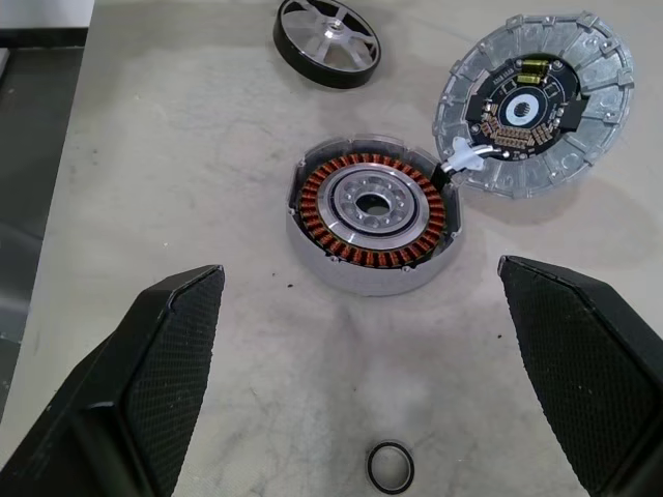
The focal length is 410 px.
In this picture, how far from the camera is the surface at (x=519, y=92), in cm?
Around 20.3 cm.
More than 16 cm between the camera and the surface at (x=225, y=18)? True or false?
True.
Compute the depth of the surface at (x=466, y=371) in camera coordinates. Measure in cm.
Around 18.8 cm.
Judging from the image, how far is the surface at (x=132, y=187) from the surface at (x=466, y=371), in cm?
Around 21.0 cm.
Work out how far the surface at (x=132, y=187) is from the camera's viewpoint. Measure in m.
Around 0.240 m.
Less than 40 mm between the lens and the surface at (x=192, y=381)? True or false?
False.
